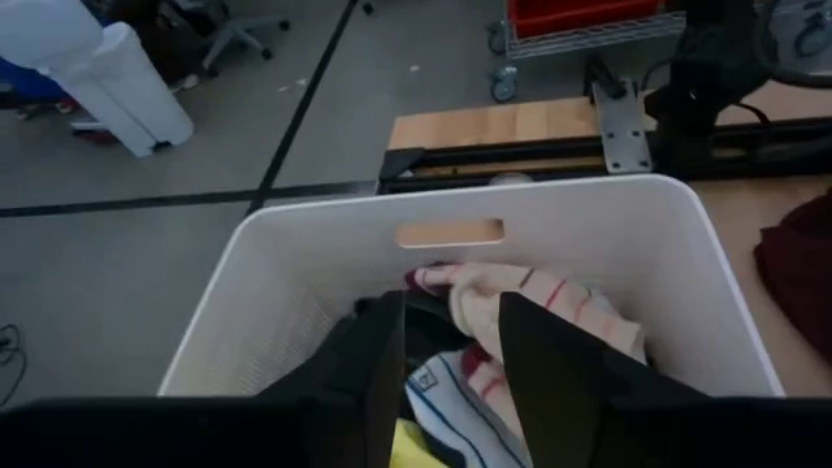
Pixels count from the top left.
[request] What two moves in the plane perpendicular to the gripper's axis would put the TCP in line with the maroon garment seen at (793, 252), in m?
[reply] right: 0.339 m and down: 0.091 m
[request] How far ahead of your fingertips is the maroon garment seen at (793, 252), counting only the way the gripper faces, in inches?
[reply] approximately 10.5 in
